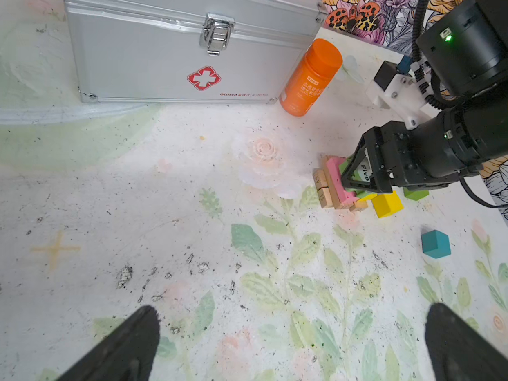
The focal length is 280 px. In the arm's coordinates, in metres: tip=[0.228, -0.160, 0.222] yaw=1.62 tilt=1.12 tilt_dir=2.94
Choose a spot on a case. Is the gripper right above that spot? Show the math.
Case: at (196, 16)
Going straight down, the gripper lands at: (185, 351)
Error right in the picture ~ -0.064 m, ignoring height (the point only appears right of the landing spot because of the viewpoint)
Error up in the picture ~ 0.252 m
Picture right, in the arm's axes = (cos(yaw), sin(yaw)) = (cos(1.62), sin(1.62)) = (-0.049, 0.999)
Picture up, in the arm's axes = (-sin(yaw), cos(yaw)) = (-0.999, -0.049)
Move = error right * picture right + error up * picture up = -0.064 * (-0.049, 0.999) + 0.252 * (-0.999, -0.049) = (-0.249, -0.076) m
Goal = tip + move = (0.228, -0.160) + (-0.249, -0.076) = (-0.021, -0.236) m
Length of the move = sqrt((-0.249)**2 + (-0.076)**2) = 0.260 m
Lined up (within 0.02 m)? 0.260 >= 0.02, so no
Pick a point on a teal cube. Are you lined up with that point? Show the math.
Teal cube: at (436, 246)
Going straight down, the gripper lands at: (185, 351)
Error right in the picture ~ 0.349 m
Error up in the picture ~ 0.132 m
Picture right, in the arm's axes = (cos(yaw), sin(yaw)) = (cos(1.62), sin(1.62)) = (-0.049, 0.999)
Picture up, in the arm's axes = (-sin(yaw), cos(yaw)) = (-0.999, -0.049)
Move = error right * picture right + error up * picture up = 0.349 * (-0.049, 0.999) + 0.132 * (-0.999, -0.049) = (-0.149, 0.342) m
Goal = tip + move = (0.228, -0.160) + (-0.149, 0.342) = (0.079, 0.182) m
Length of the move = sqrt((-0.149)**2 + 0.342**2) = 0.373 m
Lined up (within 0.02 m)? 0.373 >= 0.02, so no
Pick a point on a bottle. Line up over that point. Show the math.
Bottle: at (318, 66)
Going straight down, the gripper lands at: (185, 351)
Error right in the picture ~ 0.096 m
Error up in the picture ~ 0.309 m
Picture right, in the arm's axes = (cos(yaw), sin(yaw)) = (cos(1.62), sin(1.62)) = (-0.049, 0.999)
Picture up, in the arm's axes = (-sin(yaw), cos(yaw)) = (-0.999, -0.049)
Move = error right * picture right + error up * picture up = 0.096 * (-0.049, 0.999) + 0.309 * (-0.999, -0.049) = (-0.313, 0.081) m
Goal = tip + move = (0.228, -0.160) + (-0.313, 0.081) = (-0.085, -0.079) m
Length of the move = sqrt((-0.313)**2 + 0.081**2) = 0.323 m
Lined up before the move (within 0.02 m)? 0.323 >= 0.02, so no
